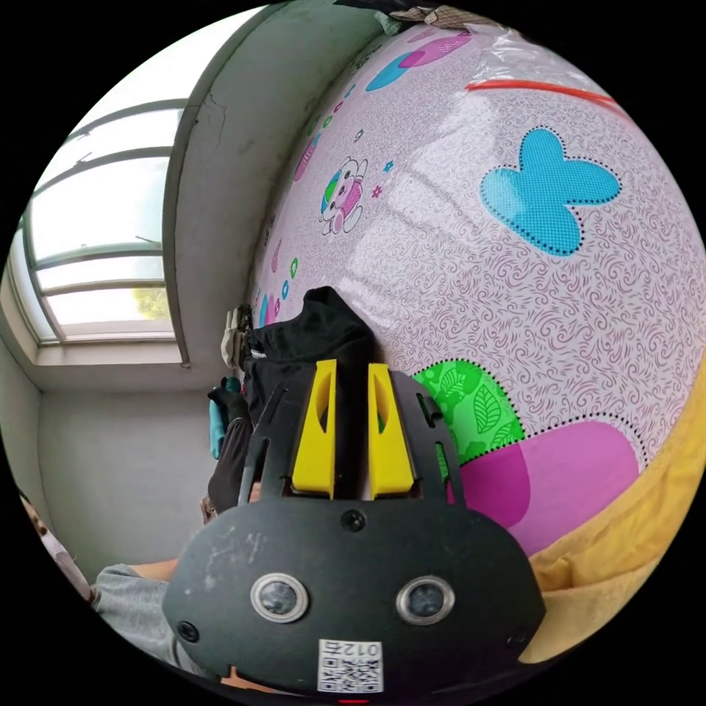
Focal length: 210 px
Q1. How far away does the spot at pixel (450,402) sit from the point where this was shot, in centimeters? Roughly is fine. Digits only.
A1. 14

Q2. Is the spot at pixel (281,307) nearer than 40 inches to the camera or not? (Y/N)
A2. Y

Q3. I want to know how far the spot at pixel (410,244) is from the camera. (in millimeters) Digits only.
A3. 163

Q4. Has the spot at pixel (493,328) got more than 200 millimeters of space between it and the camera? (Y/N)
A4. N

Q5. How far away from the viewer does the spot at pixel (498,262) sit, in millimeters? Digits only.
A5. 104

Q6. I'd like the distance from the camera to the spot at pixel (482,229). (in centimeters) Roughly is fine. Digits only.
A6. 11

